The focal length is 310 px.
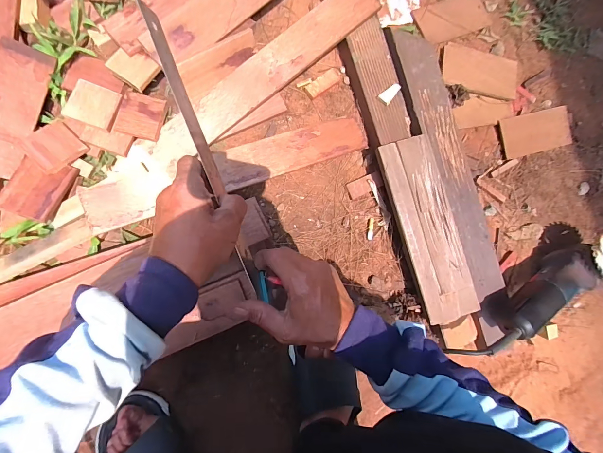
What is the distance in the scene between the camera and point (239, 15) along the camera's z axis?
19.21 inches

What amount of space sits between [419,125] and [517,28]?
343 mm

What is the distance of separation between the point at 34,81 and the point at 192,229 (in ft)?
1.469

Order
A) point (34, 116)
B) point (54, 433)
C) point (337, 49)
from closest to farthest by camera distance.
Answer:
point (54, 433) < point (34, 116) < point (337, 49)

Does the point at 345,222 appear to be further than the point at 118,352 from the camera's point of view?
Yes

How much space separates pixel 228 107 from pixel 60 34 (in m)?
0.284

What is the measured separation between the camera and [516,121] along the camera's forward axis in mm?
608

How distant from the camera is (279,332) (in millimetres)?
289

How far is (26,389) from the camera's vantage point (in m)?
0.163

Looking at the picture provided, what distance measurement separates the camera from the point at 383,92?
1.702 feet

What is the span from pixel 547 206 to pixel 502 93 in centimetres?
23.9

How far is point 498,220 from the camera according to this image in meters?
0.591

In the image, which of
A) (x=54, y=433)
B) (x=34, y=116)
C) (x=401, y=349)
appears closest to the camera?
(x=54, y=433)

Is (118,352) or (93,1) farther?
(93,1)

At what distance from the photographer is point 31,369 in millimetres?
166

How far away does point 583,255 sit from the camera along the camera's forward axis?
1.770 ft

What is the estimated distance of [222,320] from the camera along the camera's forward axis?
46.9cm

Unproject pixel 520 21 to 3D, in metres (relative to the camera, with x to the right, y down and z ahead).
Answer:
(0.447, -0.418, 0.627)

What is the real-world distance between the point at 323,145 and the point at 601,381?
70.8 centimetres

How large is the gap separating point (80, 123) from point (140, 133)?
0.296 ft

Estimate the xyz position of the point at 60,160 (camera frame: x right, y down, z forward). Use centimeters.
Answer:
(-34.9, -9.5, 44.5)

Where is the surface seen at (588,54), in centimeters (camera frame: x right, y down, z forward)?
(61.0, -36.6, 65.4)

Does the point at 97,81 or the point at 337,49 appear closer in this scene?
the point at 97,81
